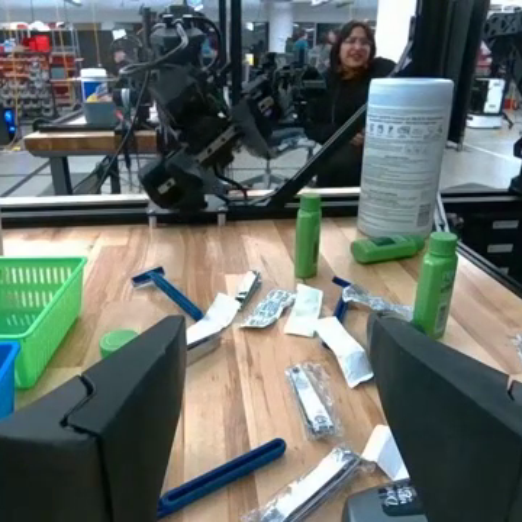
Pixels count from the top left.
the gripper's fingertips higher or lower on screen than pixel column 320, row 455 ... higher
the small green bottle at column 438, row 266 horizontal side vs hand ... right
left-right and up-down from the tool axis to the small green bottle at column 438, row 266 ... 6.2 in to the right; 3.2 in down
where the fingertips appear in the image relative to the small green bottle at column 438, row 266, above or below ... below
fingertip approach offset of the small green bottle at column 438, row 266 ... 11.0 in
